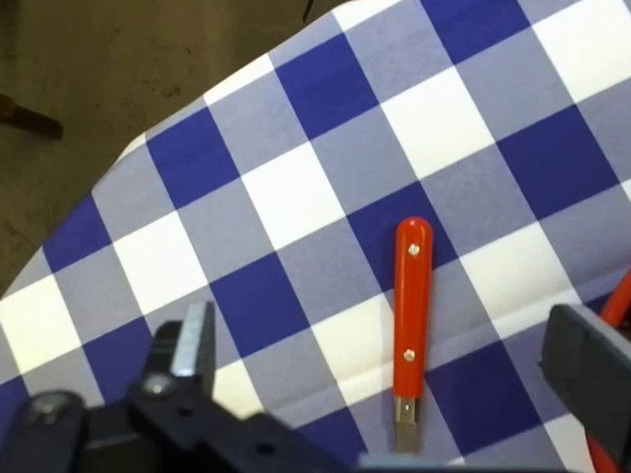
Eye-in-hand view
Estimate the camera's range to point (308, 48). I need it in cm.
About 32.4 centimetres

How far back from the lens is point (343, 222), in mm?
About 315 millimetres

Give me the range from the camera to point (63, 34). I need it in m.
About 1.149 metres

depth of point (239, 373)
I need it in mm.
About 316 millimetres

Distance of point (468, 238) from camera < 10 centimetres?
Nope

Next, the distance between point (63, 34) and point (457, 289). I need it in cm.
About 109.6 centimetres

